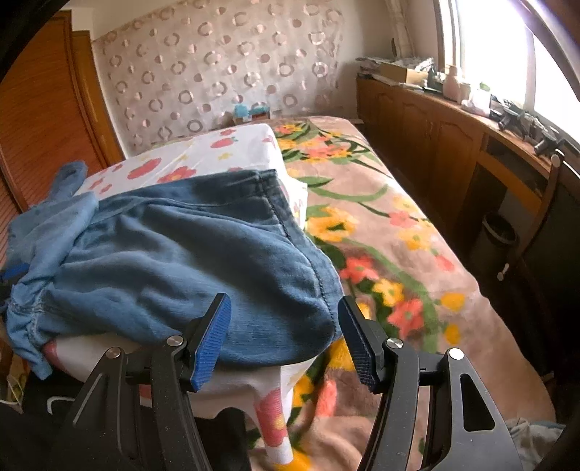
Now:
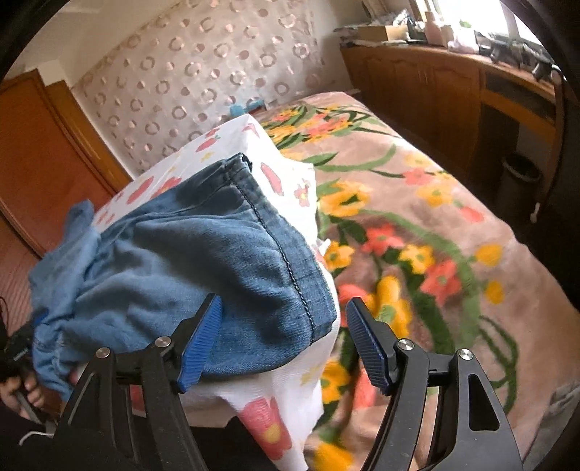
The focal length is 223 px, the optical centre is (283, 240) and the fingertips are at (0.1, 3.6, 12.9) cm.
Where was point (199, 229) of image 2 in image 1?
[237, 233]
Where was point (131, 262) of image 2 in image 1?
[143, 243]
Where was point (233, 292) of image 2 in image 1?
[268, 296]
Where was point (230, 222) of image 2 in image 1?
[265, 233]
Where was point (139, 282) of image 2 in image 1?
[161, 268]
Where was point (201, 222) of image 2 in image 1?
[237, 226]
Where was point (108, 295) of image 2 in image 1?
[116, 272]
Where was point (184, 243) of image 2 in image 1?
[218, 242]
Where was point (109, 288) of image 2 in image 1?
[119, 265]
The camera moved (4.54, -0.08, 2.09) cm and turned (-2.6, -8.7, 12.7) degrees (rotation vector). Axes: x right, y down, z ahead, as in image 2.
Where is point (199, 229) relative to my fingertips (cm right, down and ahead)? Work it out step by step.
Match in image 1: (237, 233)
Lens distortion: small
With the camera's turn undone = (237, 233) rotated by (2.6, 8.7, -12.7) degrees = (270, 230)
Shift in x = 270 - 199 = 71 px
Pixels from centre = 270 - 283 = -13 px
Depth = (focal length × move right - pixels from centre × move ahead) / shift = (223 × 4.54 - (-13) × 2.09) / 71 = (1012.42 - (-27.17)) / 71 = 1039.59 / 71 = 14.6 cm
Right of the camera ≈ -5.8 cm
Down from the camera ≈ -0.7 cm
From the fingertips = (right, down, depth) - fingertips = (-5.8, -0.7, 14.6) - (0.1, 3.6, 12.9) = (-5.9, -4.3, 1.7) cm
Is that point where the fingertips would close? no
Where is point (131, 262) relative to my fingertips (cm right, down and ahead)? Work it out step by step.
Match in image 1: (143, 243)
Lens distortion: too large to triangulate
Depth ≈ 17.1 cm
Right of the camera ≈ -14.1 cm
Down from the camera ≈ 2.0 cm
From the fingertips = (right, down, depth) - fingertips = (-14.1, 2.0, 17.1) - (0.1, 3.6, 12.9) = (-14.2, -1.6, 4.2) cm
Is that point where the fingertips would close? no
